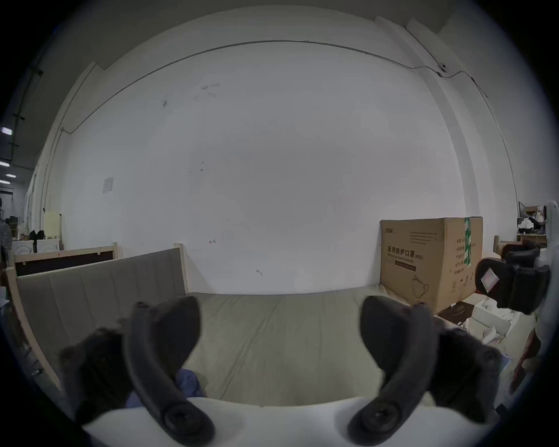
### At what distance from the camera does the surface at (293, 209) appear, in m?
1.138 m

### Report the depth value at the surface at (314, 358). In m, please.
0.458 m

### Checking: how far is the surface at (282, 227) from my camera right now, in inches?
44.7 in

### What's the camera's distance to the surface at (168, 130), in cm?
114.4 cm

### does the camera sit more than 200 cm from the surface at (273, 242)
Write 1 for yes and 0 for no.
0

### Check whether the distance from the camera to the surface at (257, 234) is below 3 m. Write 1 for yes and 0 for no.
1

